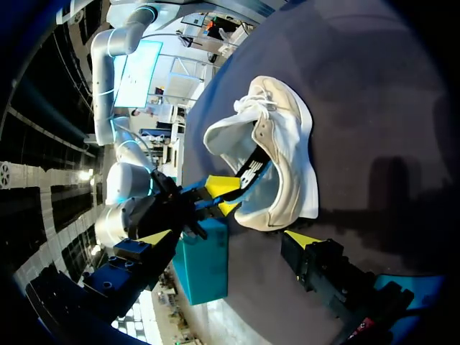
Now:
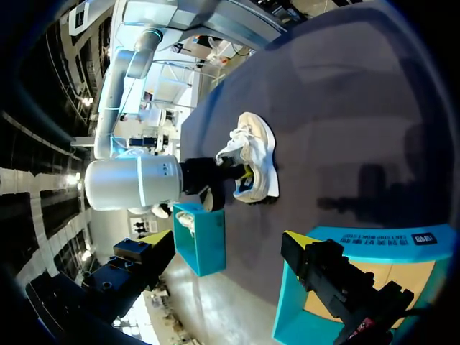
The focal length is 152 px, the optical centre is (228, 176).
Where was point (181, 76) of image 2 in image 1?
[193, 71]
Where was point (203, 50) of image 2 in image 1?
[215, 43]
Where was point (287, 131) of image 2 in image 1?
[333, 100]
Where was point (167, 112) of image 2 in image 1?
[179, 108]
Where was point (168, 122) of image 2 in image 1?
[180, 117]
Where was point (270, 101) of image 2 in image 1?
[298, 62]
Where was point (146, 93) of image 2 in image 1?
[157, 89]
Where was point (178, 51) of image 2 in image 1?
[189, 45]
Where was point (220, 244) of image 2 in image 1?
[221, 268]
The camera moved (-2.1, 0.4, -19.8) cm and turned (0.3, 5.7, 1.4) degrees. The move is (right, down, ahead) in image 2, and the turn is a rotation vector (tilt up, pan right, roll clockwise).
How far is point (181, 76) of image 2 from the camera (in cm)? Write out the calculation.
Match in image 1: (193, 71)
Lens distortion: too large to triangulate
Depth: about 301.8 cm
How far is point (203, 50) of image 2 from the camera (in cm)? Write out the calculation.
Match in image 1: (215, 43)
Lens distortion: too large to triangulate
Depth: about 224.0 cm
